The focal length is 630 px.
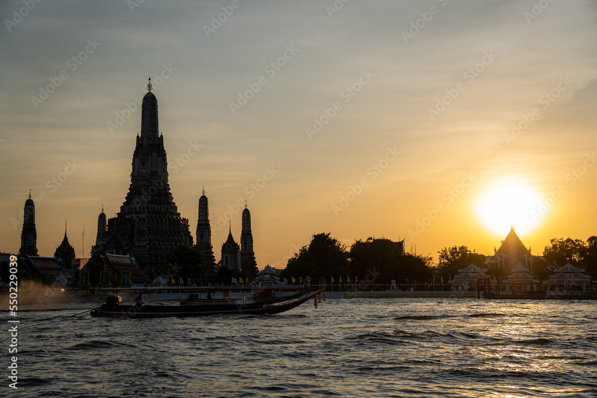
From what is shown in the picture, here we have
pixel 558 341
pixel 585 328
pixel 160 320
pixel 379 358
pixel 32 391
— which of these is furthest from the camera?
pixel 160 320

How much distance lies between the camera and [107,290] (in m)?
48.1

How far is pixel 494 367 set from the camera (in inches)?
1023

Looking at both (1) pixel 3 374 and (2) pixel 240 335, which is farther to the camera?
(2) pixel 240 335

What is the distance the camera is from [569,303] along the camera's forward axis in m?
75.7

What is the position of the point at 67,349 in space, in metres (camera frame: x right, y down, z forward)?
(-11.74, 7.66, 31.80)

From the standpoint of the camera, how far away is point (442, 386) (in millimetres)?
22203

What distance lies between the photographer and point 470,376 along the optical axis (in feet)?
78.7

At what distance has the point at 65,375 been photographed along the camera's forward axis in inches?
974

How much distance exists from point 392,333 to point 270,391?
58.6 ft

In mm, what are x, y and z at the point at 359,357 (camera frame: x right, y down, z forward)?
(2818, 7312, 28859)

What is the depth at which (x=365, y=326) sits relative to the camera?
43.0 meters

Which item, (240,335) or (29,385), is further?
(240,335)

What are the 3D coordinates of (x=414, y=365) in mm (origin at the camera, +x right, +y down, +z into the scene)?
(4959, 7113, 26766)

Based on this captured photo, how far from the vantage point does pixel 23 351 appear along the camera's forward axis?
3103cm

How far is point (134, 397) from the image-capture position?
21078mm

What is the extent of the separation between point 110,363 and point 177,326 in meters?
17.0

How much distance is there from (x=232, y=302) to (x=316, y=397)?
114ft

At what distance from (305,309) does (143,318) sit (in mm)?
18760

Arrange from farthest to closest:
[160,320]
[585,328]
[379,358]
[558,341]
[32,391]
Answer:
[160,320] → [585,328] → [558,341] → [379,358] → [32,391]

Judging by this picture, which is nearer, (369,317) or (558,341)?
(558,341)

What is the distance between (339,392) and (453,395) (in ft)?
12.4

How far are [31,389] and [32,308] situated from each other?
153ft
